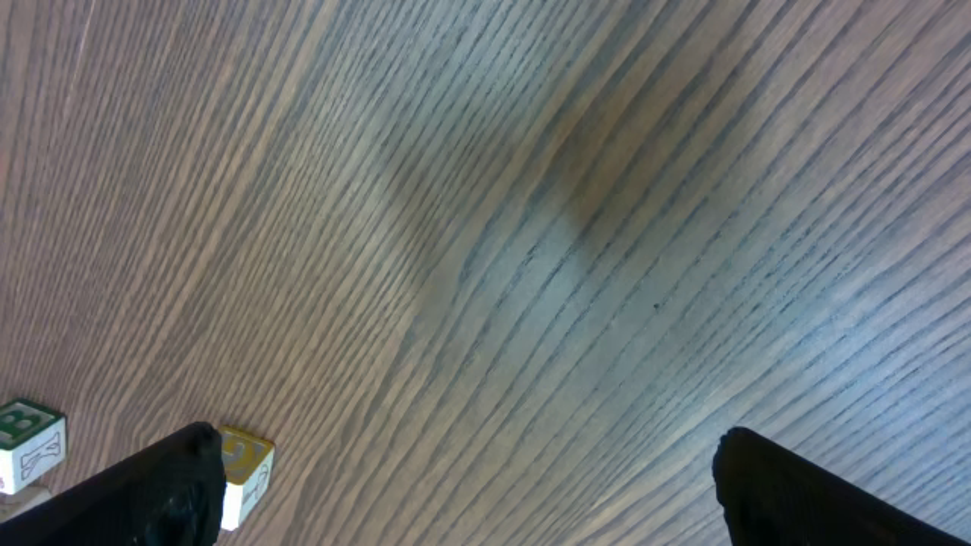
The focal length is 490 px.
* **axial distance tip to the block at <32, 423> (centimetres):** 13
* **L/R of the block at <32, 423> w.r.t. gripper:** left
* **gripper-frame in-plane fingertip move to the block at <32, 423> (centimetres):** left: 24 and down: 11
